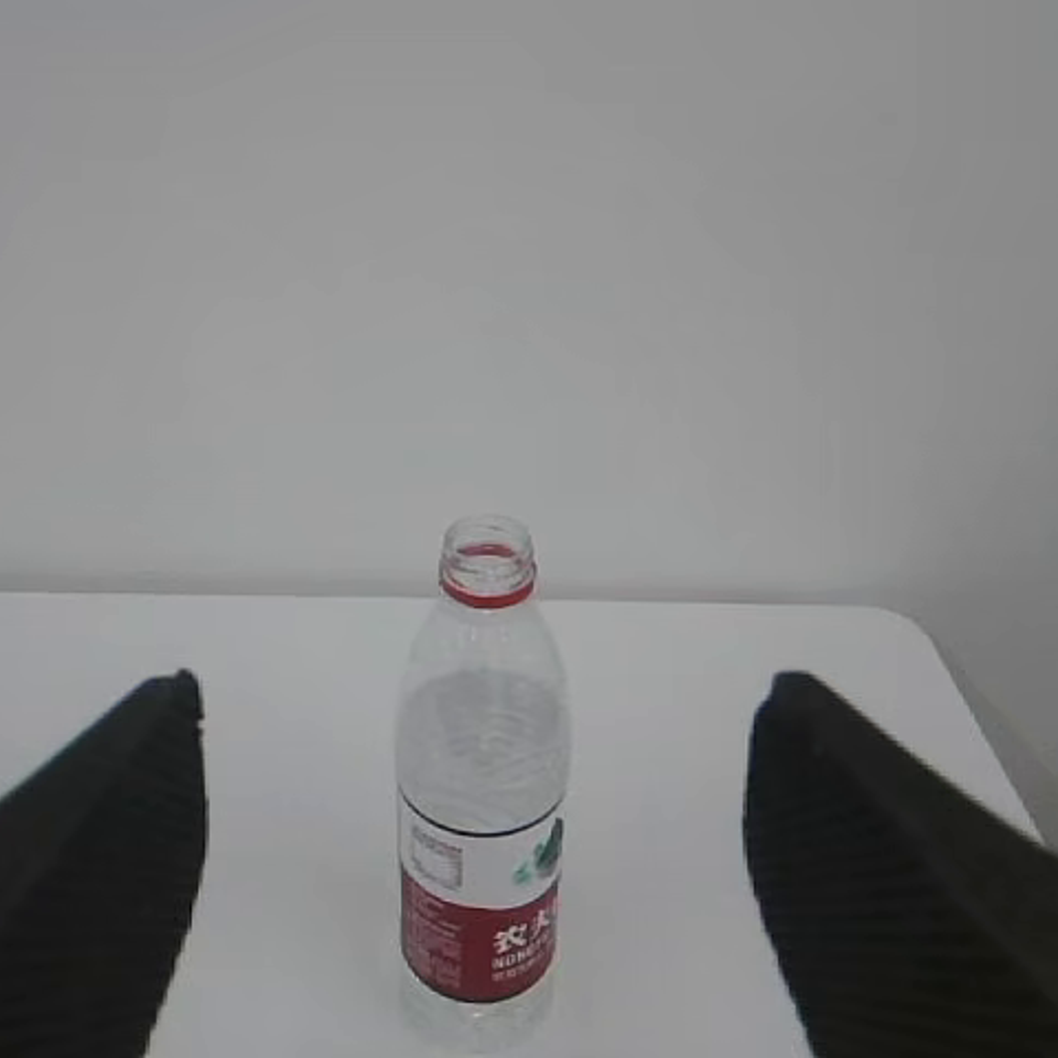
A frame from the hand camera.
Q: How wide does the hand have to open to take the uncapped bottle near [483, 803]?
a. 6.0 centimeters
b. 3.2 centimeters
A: a. 6.0 centimeters
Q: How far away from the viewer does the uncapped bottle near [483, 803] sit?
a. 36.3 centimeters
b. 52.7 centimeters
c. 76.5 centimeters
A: a. 36.3 centimeters
